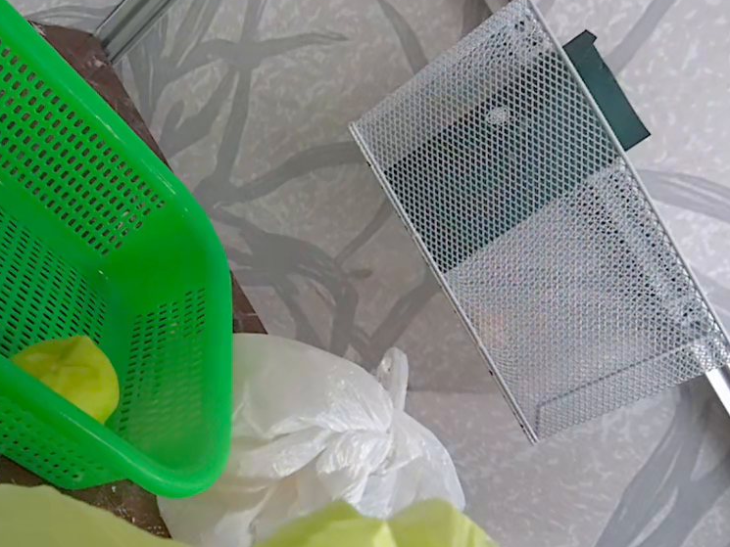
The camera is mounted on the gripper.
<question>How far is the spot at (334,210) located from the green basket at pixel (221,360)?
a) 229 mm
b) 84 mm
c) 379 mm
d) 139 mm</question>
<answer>c</answer>
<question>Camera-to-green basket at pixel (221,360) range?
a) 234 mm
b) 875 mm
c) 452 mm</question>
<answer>c</answer>
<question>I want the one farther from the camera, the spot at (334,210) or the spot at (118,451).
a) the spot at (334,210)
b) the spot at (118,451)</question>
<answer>a</answer>
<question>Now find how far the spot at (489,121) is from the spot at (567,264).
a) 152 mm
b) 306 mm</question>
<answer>a</answer>
